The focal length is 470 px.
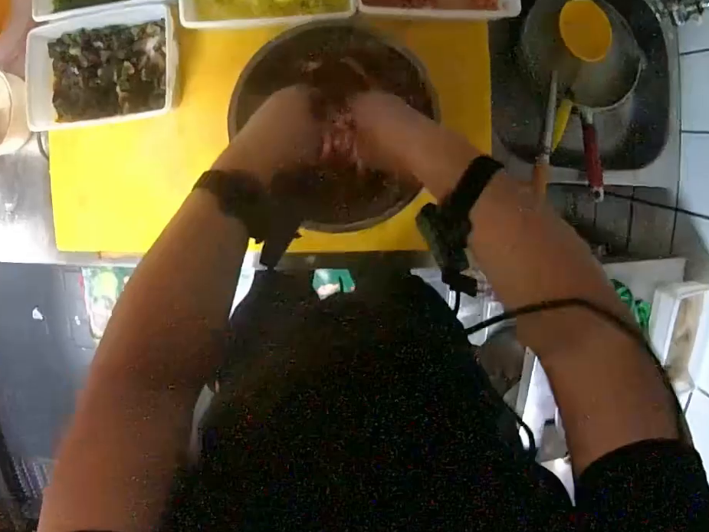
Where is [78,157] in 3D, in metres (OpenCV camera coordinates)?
(-0.342, -0.130, 0.505)

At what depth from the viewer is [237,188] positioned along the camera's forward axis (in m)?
0.396

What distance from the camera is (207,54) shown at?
51.6 centimetres

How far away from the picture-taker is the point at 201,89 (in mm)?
527

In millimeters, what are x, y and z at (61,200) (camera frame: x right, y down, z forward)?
(-381, -79, 529)

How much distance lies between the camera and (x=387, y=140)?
43.4cm

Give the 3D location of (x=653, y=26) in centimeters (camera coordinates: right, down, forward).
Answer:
(54.9, -40.0, 63.5)

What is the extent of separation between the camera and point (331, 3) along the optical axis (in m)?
0.484

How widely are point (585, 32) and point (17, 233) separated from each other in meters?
0.953

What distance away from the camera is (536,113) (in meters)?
0.645

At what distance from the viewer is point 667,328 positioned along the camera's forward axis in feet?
2.075

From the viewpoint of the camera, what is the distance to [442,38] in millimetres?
492

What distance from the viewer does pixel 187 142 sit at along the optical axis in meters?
0.546
